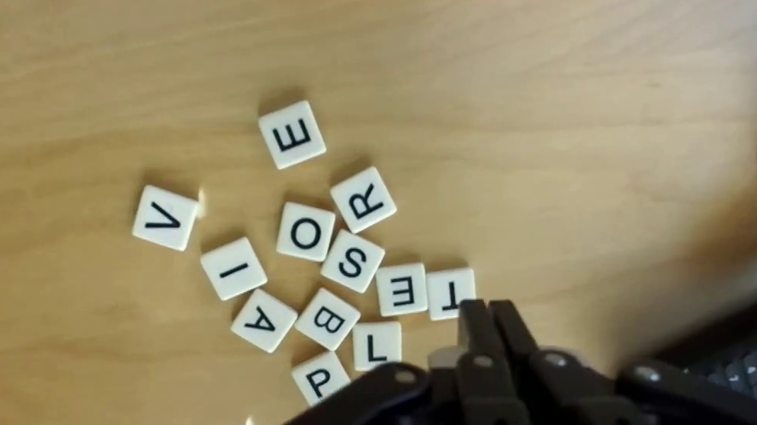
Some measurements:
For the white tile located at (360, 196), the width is 2 cm.
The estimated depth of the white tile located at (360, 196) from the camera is 20 cm.
